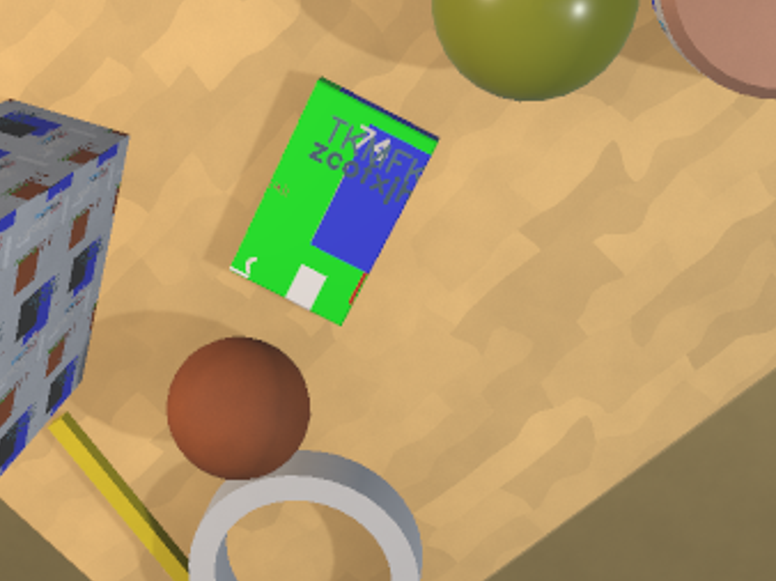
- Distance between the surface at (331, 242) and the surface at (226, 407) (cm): 8 centimetres
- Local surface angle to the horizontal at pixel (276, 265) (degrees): 0 degrees
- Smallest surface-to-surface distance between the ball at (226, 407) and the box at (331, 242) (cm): 2 centimetres
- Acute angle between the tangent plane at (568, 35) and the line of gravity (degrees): 65 degrees
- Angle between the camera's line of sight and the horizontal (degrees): 72 degrees
